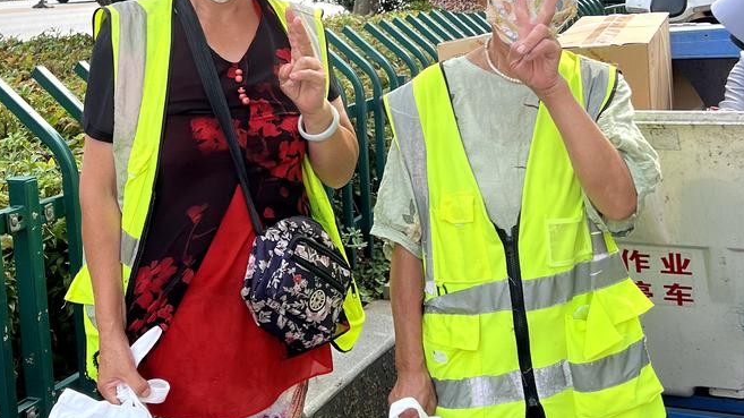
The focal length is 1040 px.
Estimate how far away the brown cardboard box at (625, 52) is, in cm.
312.7
